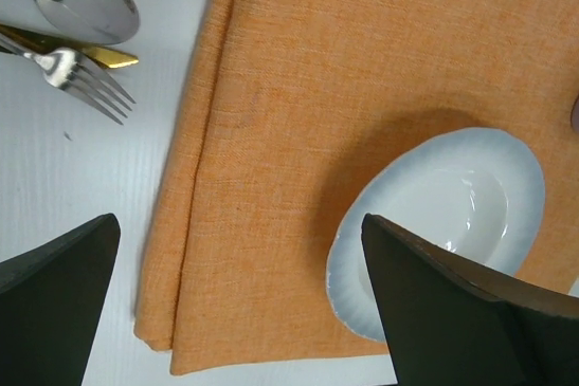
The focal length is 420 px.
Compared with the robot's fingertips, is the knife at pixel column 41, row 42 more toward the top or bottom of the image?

The knife at pixel column 41, row 42 is closer to the top edge than the robot's fingertips.

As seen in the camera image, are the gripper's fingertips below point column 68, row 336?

No.

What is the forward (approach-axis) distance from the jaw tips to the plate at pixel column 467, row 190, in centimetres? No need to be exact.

Estimated 14 cm.

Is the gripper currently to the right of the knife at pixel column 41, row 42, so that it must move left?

Yes.

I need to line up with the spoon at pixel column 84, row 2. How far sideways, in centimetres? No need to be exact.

That's 8 cm left.

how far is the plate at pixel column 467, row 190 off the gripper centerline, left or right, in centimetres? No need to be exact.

About 20 cm right, I think.

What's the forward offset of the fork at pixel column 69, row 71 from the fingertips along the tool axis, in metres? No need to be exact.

Roughly 0.13 m ahead of the tips.

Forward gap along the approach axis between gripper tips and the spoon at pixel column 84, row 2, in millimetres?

132 mm from the fingertips.

